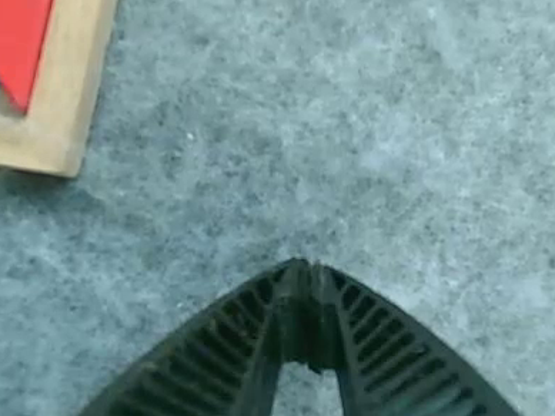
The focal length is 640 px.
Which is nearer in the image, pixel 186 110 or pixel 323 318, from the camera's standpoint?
pixel 323 318

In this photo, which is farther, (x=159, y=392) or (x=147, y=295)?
(x=147, y=295)

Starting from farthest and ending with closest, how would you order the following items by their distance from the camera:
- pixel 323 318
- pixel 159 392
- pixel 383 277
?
1. pixel 383 277
2. pixel 323 318
3. pixel 159 392

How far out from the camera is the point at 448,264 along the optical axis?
0.442 ft

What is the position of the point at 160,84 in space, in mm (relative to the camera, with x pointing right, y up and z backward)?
(-25, 26, -138)

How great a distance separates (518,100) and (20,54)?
0.338ft

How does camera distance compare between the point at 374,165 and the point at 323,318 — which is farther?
the point at 374,165

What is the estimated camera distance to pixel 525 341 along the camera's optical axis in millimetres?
133

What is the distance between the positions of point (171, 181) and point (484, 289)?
6.9 cm

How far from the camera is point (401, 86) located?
136 millimetres

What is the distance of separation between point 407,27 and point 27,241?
9.0cm

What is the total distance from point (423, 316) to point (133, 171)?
0.221ft

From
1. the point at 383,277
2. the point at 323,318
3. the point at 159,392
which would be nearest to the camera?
the point at 159,392

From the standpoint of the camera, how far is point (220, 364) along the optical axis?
99mm

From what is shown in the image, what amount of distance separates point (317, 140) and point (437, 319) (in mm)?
46

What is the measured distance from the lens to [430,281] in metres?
0.135

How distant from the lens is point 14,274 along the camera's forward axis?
0.136 m

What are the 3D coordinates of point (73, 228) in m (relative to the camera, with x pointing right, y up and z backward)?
(-0.041, -0.004, -0.136)

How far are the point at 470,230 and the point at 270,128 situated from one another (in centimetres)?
4.8

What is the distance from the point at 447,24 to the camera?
0.137 metres

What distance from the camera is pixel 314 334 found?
0.389 feet

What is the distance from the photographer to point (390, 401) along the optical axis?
0.297 ft

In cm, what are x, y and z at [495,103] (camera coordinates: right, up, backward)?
(4.8, 2.3, -13.6)
